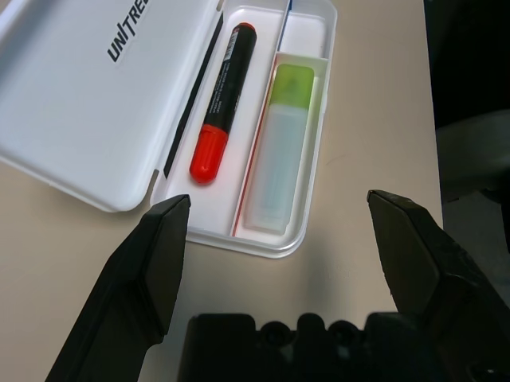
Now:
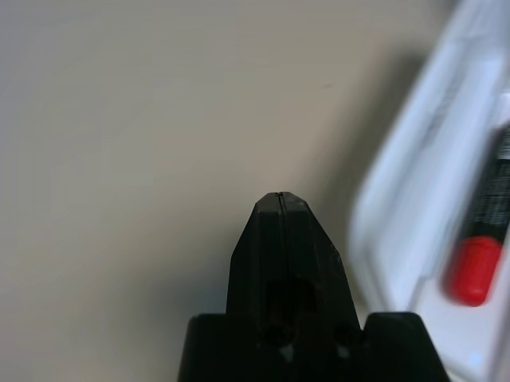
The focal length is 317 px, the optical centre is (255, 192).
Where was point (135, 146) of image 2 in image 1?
out of view
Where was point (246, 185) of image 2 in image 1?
out of view
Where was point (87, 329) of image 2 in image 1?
out of view
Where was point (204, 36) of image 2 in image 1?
out of view
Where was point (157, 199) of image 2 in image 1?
out of view
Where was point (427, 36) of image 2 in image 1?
out of view
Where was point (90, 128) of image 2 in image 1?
out of view
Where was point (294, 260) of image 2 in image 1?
on the gripper
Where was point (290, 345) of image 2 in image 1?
on the gripper
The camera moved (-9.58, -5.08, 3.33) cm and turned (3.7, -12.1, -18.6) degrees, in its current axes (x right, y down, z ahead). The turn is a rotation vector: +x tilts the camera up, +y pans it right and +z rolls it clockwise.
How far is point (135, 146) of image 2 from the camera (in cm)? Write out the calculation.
Same point in image 1: out of view, so can't triangulate
Estimated depth ≈ 20.4 cm
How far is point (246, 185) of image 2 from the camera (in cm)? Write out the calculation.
Same point in image 1: out of view, so can't triangulate
Estimated depth ≈ 19.0 cm
